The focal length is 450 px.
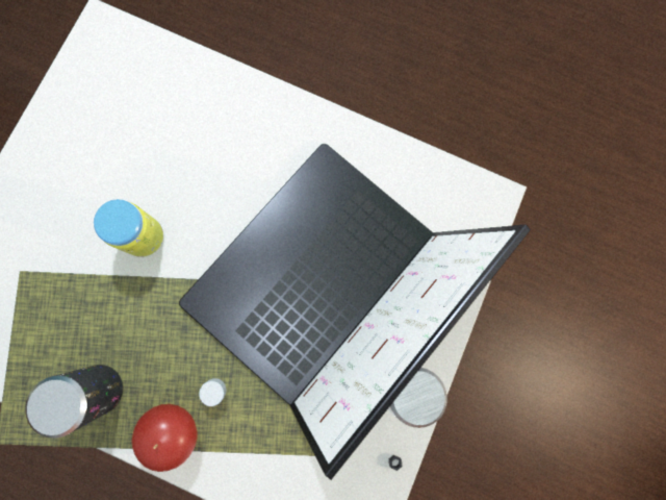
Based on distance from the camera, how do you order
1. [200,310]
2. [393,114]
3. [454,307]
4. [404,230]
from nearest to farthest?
1. [454,307]
2. [200,310]
3. [404,230]
4. [393,114]

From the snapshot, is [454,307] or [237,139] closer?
[454,307]

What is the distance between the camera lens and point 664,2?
1641 millimetres

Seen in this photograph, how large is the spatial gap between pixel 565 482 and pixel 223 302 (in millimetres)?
1273

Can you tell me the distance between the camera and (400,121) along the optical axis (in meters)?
1.476

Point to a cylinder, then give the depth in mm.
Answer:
(212, 392), 573 mm

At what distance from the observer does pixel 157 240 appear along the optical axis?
0.595m

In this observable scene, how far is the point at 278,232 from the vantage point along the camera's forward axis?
63.0cm

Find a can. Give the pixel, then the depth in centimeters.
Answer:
[73, 400], 46.8 centimeters

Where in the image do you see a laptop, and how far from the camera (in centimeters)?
[341, 298], 62.5 centimeters

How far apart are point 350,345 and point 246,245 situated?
19.8 centimetres

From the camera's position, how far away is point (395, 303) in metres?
0.573

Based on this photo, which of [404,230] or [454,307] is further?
[404,230]

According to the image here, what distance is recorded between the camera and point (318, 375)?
0.594m

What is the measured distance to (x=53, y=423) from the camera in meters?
0.462

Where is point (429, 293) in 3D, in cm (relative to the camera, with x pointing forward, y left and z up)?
(52.2, -10.9, -4.9)

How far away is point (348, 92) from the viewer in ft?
4.830

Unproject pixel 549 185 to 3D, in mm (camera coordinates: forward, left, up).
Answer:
(1497, -692, 206)

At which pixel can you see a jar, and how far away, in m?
(128,228), 0.518 m

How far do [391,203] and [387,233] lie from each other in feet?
0.148

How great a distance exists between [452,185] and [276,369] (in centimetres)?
36.8
